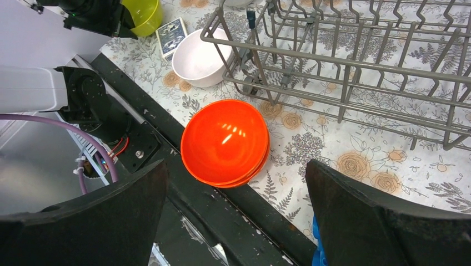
left shift needed to align gripper with the orange bowl near column 224, row 138? Write 1 for yes and 0 for no. -> 1
How much do the fingers need to go left or right to get in line with the white bowl near column 198, row 66, in centimetres? -> Left 7.3 cm
How far in front of the tool tip does the white bowl near column 198, row 66 sit along the gripper's axis, ignoring sideways offset, in centimetres? -> About 30.4 cm
Compute the depth of the orange bowl near column 224, row 138 in camera coordinates. Report lengths in centimetres. -> About 32.6 cm
